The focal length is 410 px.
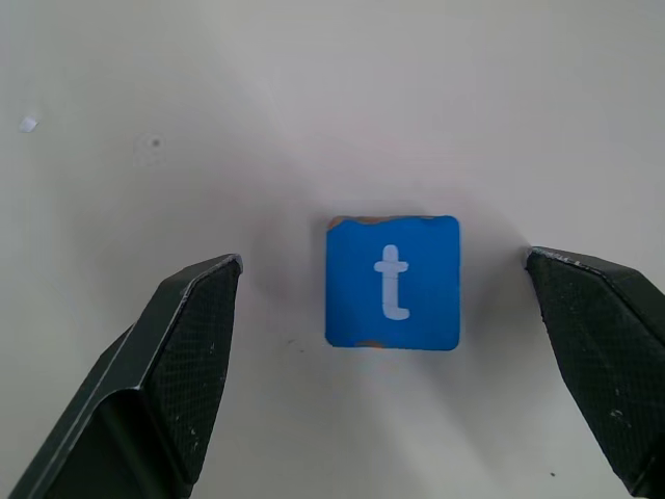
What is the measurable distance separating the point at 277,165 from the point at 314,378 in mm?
59

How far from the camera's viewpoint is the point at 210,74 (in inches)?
4.77

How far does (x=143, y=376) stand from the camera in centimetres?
5.8

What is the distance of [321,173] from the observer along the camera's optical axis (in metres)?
0.114

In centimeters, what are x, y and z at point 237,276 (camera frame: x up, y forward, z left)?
(-0.7, 10.4, 2.3)

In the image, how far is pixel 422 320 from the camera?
9.4cm

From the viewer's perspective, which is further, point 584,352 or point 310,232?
point 310,232

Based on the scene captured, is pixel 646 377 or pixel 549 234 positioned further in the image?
pixel 549 234

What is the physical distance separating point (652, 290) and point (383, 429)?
6.6cm

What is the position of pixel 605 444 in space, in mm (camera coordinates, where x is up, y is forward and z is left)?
(-35, 71, -49)

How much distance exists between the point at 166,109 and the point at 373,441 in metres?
0.110

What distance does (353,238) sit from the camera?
0.097m

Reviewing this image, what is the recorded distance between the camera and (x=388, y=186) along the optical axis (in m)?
0.111

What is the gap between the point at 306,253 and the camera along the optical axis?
111mm

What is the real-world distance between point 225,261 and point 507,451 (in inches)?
3.19

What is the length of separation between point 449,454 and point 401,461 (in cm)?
1.2

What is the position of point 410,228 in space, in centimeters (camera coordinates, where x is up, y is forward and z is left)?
(0.5, 9.6, -2.0)

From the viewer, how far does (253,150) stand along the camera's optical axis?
11.7 cm

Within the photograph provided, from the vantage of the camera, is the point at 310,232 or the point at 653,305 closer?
the point at 653,305

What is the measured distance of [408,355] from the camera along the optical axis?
0.104 m

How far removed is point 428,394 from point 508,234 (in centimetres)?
4.6
